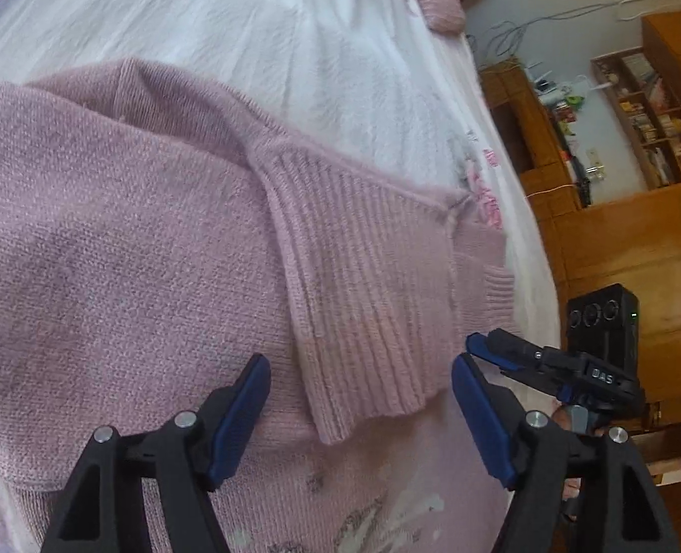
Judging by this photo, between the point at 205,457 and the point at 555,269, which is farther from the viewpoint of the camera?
the point at 555,269

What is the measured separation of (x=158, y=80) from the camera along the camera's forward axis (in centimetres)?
10.1

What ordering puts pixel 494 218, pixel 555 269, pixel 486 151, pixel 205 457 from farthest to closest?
pixel 555 269, pixel 486 151, pixel 494 218, pixel 205 457

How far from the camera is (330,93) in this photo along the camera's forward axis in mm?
188

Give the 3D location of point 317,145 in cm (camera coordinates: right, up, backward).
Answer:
(-1.3, 7.3, -16.2)

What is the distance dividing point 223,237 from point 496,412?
11.8cm

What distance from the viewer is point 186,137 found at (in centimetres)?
11.7

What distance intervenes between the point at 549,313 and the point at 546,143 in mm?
1460

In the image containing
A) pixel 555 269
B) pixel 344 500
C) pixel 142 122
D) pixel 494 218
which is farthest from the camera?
pixel 555 269

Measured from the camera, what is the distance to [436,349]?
19.6 centimetres

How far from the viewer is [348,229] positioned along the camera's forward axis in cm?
16.3

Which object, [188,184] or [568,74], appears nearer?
[188,184]

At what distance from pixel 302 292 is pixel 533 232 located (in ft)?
2.20

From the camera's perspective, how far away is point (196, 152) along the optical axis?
11.6 centimetres

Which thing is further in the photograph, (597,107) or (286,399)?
(597,107)

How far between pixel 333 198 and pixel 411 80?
9.51 inches

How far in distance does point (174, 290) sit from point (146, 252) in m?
0.02

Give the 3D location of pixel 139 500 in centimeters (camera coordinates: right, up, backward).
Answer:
(-5.8, -6.1, -5.5)

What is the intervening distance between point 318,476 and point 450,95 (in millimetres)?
541

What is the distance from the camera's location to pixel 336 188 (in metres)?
0.16

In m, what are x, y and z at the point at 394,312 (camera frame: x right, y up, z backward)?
(0.030, -0.020, -0.171)

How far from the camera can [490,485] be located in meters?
0.24

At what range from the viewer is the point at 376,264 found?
17.1cm
